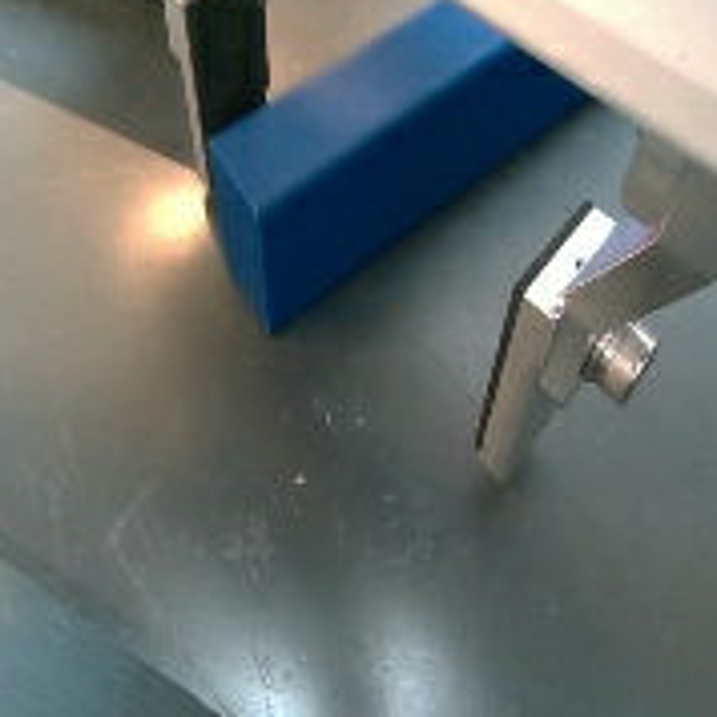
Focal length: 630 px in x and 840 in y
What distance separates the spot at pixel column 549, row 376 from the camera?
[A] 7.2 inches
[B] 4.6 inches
B
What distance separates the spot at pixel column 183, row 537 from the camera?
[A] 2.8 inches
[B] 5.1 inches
B
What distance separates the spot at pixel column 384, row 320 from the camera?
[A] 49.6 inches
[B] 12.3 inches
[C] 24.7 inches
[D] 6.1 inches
D
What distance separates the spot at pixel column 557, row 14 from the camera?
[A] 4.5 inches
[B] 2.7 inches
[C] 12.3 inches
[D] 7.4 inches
B
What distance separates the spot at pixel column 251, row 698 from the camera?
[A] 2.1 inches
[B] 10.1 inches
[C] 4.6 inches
C
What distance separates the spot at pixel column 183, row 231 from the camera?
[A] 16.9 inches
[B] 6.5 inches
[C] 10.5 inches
B
